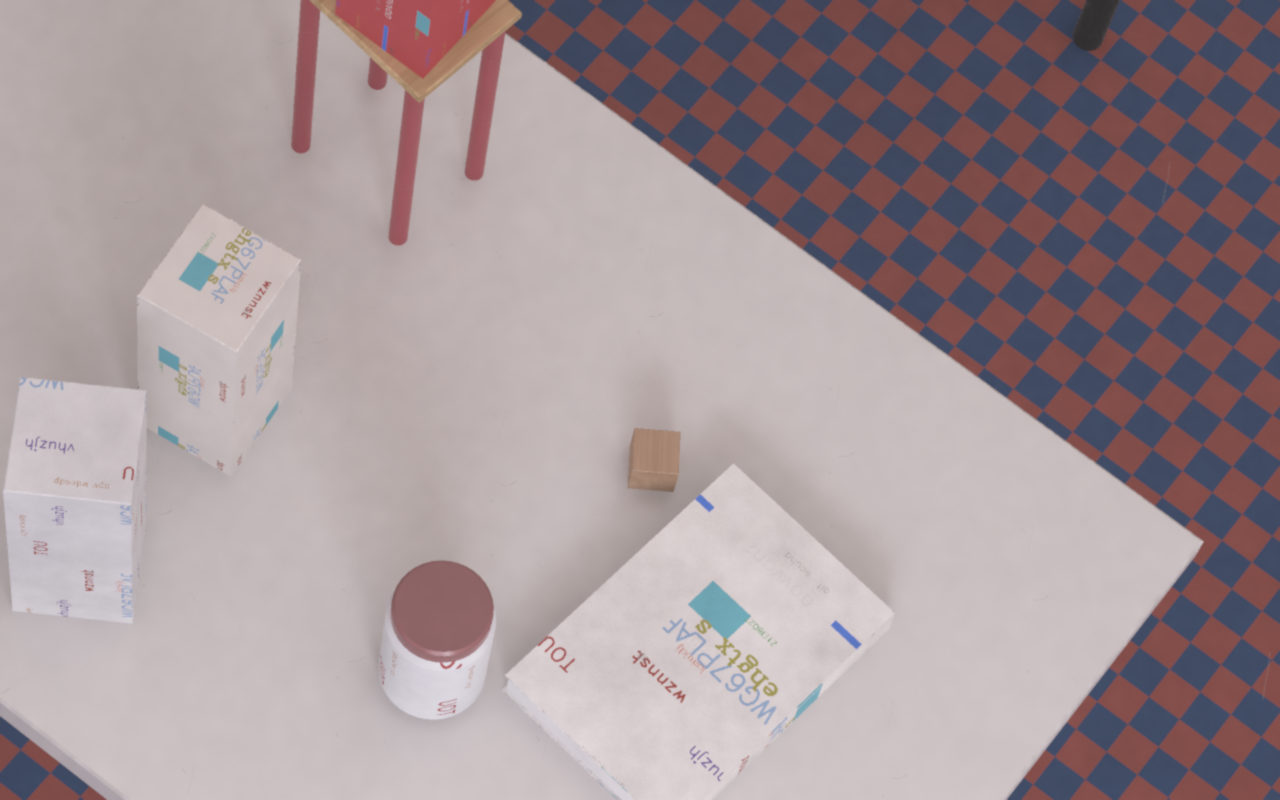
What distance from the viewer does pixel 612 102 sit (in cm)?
379.3

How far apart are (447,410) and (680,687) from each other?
24.3 centimetres

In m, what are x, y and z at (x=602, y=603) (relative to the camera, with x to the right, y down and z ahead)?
(-0.023, 0.127, 2.673)

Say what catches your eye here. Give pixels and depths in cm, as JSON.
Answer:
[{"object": "jar", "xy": [437, 640], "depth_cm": 256.1}, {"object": "cube", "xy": [654, 460], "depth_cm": 271.3}]

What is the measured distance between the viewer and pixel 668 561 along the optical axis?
2689mm

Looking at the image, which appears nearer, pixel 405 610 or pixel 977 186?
pixel 405 610

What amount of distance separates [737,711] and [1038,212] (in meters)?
1.23

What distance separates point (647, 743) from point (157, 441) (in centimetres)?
36.8

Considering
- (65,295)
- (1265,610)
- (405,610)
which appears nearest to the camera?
(405,610)

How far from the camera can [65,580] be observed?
2.60 meters

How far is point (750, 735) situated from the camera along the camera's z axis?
2.65 meters

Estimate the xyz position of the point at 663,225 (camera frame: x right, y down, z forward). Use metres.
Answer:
(0.015, -0.114, 2.815)

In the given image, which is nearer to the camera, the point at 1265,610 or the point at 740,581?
the point at 740,581

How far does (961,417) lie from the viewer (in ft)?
9.12

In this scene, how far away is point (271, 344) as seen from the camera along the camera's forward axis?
261.5 centimetres

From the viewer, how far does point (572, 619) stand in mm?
2667

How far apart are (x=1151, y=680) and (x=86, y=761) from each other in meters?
1.26

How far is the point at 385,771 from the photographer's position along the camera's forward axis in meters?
2.64
